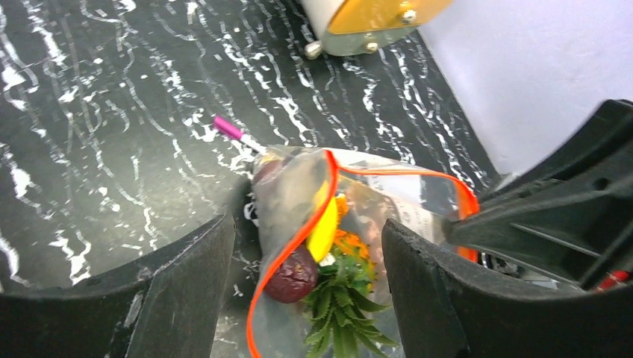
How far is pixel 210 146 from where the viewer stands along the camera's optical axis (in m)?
0.407

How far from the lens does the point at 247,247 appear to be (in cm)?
39.9

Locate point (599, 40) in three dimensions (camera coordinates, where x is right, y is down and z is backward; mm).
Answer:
(472, -231, -520)

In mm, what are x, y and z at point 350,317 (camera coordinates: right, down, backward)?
(35, 121, -287)

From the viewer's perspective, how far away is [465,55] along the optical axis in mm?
687

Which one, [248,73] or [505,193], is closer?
[505,193]

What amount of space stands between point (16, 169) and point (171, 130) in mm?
150

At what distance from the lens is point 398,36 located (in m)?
0.536

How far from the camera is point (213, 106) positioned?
421mm

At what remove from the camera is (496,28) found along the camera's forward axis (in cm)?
62.1

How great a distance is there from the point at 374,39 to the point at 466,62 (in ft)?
1.012

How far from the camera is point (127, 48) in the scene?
1.265 ft

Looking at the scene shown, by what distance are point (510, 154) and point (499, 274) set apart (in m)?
0.741

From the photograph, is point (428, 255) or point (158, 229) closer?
point (428, 255)

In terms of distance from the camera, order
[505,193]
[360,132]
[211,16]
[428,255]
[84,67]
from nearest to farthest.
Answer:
[428,255]
[505,193]
[84,67]
[211,16]
[360,132]

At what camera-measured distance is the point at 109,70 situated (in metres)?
0.370

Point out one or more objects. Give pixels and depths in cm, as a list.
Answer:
- purple-capped pen [231, 130]: 41.6 cm

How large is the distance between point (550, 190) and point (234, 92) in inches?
14.77
